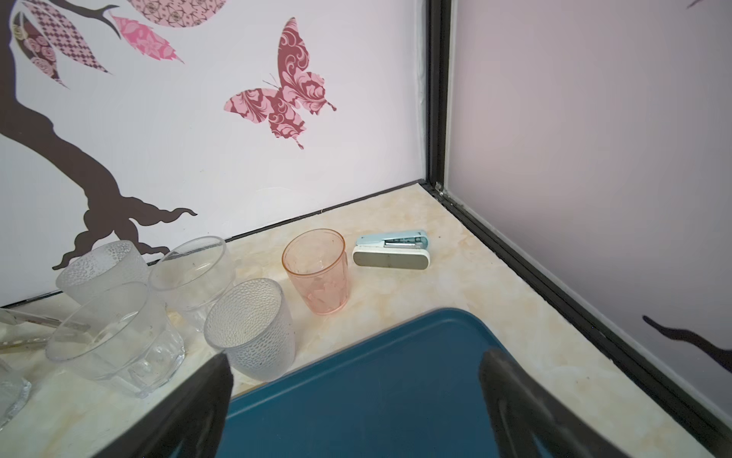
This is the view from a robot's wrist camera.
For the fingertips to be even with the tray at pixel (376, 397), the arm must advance 85 millimetres.
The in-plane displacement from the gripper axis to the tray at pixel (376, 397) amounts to 17 millimetres right and 158 millimetres down.
